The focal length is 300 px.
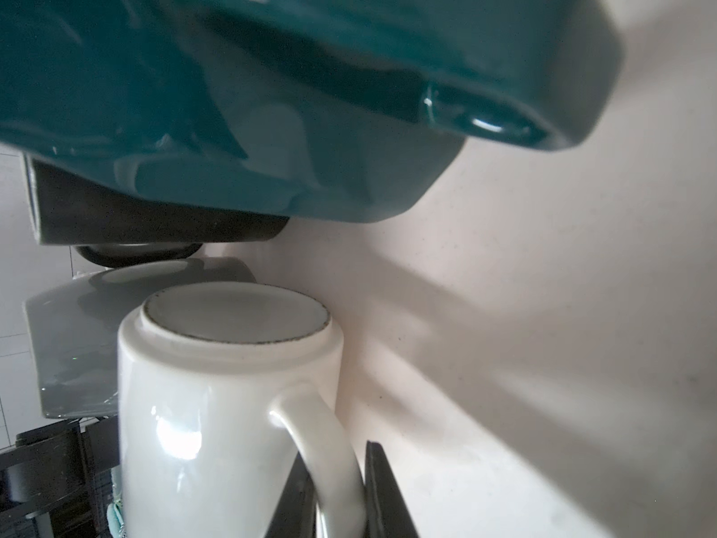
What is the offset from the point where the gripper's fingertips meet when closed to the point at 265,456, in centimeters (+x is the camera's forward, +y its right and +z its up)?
(0.1, -2.6, -0.1)

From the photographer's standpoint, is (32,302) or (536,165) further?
(32,302)

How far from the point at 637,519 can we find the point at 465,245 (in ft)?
0.26

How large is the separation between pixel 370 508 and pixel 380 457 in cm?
1.2

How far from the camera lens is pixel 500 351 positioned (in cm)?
9.6

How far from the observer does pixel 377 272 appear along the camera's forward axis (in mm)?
125

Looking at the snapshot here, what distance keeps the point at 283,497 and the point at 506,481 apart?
0.08 metres

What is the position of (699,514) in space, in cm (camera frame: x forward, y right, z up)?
(7.2, 7.9, -5.3)

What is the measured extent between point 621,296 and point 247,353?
105 mm

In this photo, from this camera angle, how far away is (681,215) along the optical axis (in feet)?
0.23

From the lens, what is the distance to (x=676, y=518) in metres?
0.07

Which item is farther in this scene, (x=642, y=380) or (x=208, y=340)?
(x=208, y=340)

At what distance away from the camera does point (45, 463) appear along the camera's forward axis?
34.6 centimetres

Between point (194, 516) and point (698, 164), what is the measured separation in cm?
16.0

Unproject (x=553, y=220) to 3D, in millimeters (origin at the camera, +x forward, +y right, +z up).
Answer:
(84, 51, 12)

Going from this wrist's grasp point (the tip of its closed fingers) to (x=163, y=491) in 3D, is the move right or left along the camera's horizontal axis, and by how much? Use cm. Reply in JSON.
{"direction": "left", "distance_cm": 6.2}

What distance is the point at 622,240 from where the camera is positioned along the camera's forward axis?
75 millimetres

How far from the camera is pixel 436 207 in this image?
104 millimetres

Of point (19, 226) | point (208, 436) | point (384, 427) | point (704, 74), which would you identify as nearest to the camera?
point (704, 74)

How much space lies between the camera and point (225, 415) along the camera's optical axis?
9.0 centimetres

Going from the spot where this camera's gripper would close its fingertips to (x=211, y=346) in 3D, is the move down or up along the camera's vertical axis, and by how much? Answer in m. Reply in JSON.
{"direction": "up", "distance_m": 0.031}

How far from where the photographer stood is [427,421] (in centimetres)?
11.6

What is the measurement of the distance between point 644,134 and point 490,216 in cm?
3.5

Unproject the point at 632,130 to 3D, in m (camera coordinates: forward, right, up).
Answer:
(0.073, 0.061, 0.029)

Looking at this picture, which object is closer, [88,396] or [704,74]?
[704,74]

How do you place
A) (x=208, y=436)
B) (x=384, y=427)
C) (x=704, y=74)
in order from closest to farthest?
(x=704, y=74)
(x=208, y=436)
(x=384, y=427)

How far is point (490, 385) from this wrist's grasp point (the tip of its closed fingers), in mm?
52
